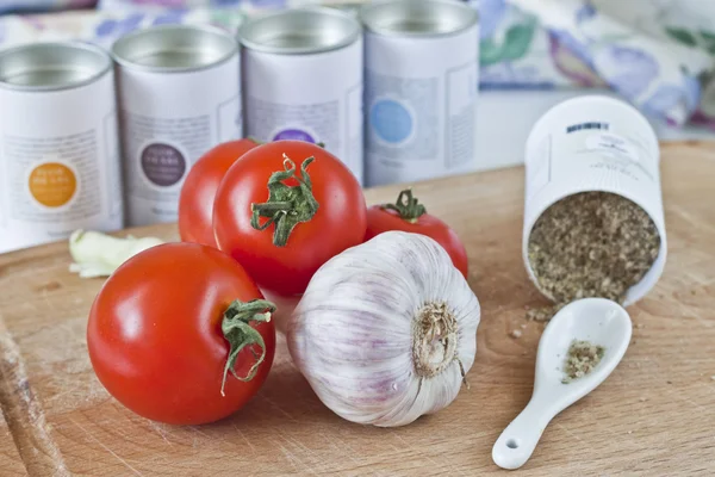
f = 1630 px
i need the depth for the white ceramic spoon @ (552, 375)
Give it in millimeters. Answer in a sentence.
The white ceramic spoon @ (552, 375) sits 596 millimetres from the camera.
In terms of depth, which comes first from the camera: the metal tin can @ (172, 111) or the garlic bulb @ (385, 329)? Answer in a sentence.
Between the metal tin can @ (172, 111) and the garlic bulb @ (385, 329), the one that comes first in depth is the garlic bulb.
Please tell me the depth of the red tomato @ (180, 334) as seen from the camera. Give it in millimeters. Answer in a sentence.
The depth of the red tomato @ (180, 334) is 537 millimetres.
please estimate depth for the spot at (84, 270)
Give it in millimeters. Answer in a sentence.
The image puts the spot at (84, 270) at a depth of 672 millimetres.
In this picture, how far from the camera is the spot at (553, 264) (millimeters)? Answer in a sentence.
The z-distance from the camera to the spot at (553, 264) is 652 millimetres.
Estimate how far from the lens the spot at (306, 191) is. Give it in millimeters. Answer in a sentence.
The distance from the camera to the spot at (306, 191) is 551 millimetres.
What's the as-the-crow-flies distance from the red tomato @ (180, 334) to the garlic bulb @ (385, 329) (millimeters)? Answer in a sentence.
The Euclidean distance from the red tomato @ (180, 334) to the garlic bulb @ (385, 329) measures 68 millimetres.
